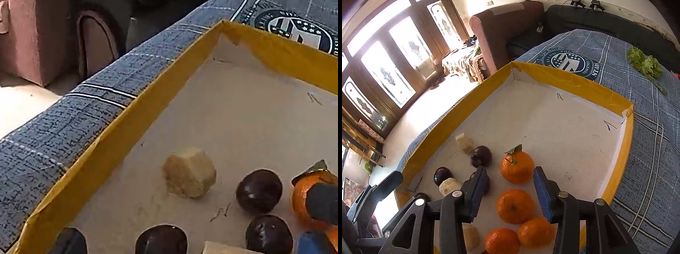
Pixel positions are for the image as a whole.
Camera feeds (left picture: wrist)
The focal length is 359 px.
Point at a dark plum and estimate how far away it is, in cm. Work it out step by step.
Position in the image: (161, 251)
Opposite edges: (134, 252), (187, 252)
Size in pixels = 187 - 134 = 53 px
True size ~ 2.6 cm
Depth = focal length * true size / size in pixels = 359 * 2.6 / 53 = 17.6 cm
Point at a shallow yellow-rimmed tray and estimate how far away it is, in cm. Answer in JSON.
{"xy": [55, 207], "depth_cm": 16.1}
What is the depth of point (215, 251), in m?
0.162
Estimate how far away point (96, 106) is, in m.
0.261
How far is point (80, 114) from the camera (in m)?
0.252
